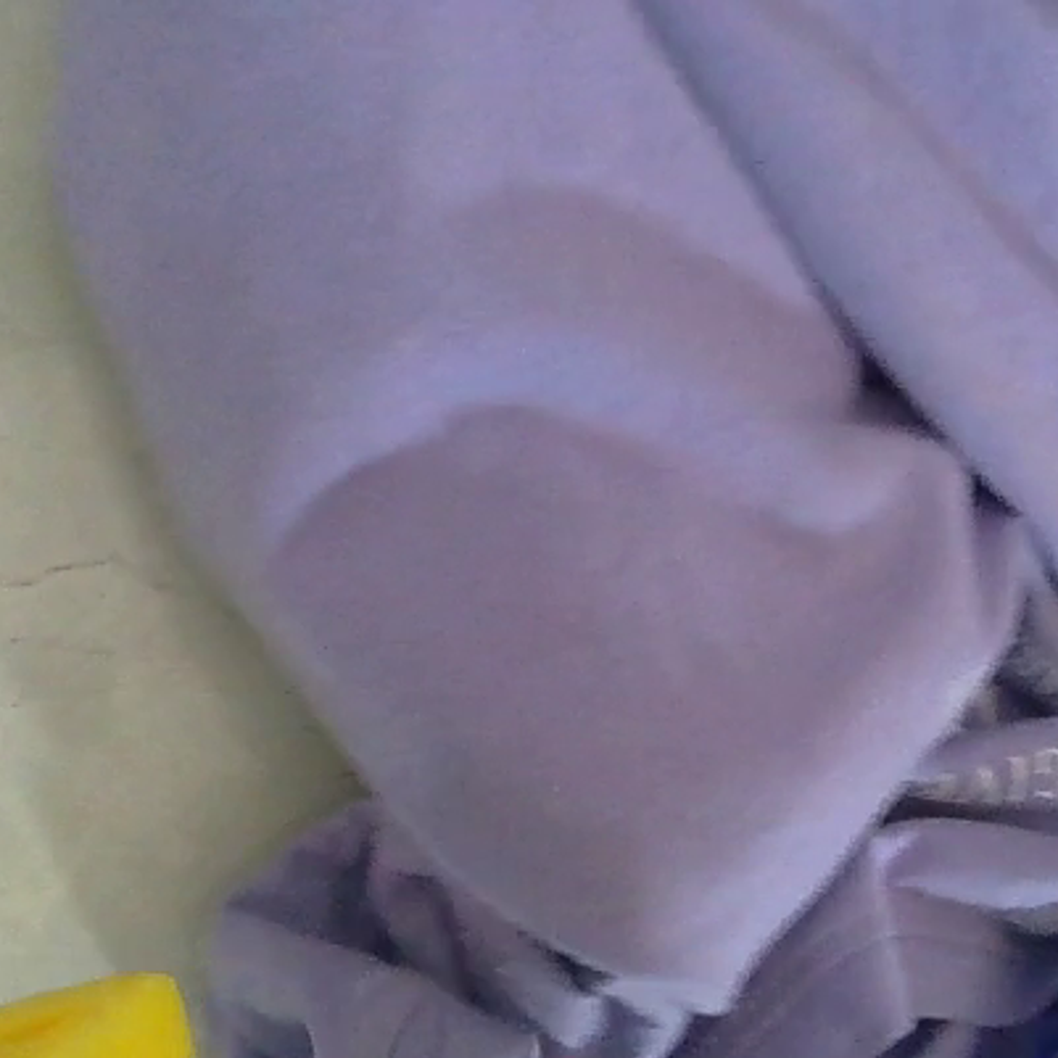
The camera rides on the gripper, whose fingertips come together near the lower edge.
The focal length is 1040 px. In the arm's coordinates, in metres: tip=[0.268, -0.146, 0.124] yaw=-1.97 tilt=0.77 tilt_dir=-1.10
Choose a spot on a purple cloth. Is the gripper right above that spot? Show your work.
Purple cloth: at (763, 441)
Going straight down, the gripper lands at: (364, 912)
Offset right in the image ≈ 0.054 m
Offset up in the image ≈ 0.074 m
Image right, in the arm's axes = (cos(yaw), sin(yaw)) = (cos(-1.97), sin(-1.97)) = (-0.389, -0.921)
Image up, in the arm's axes = (-sin(yaw), cos(yaw)) = (0.921, -0.389)
Move = offset right × image right + offset up × image up = 0.054 × (-0.389, -0.921) + 0.074 × (0.921, -0.389) = (0.047, -0.079) m
New position = tip + move = (0.268, -0.146) + (0.047, -0.079) = (0.315, -0.225) m
Length of the move = √(0.047² + (-0.079)²) = 0.092 m
Lined up (within 0.02 m)? 0.092 ≥ 0.02, so no
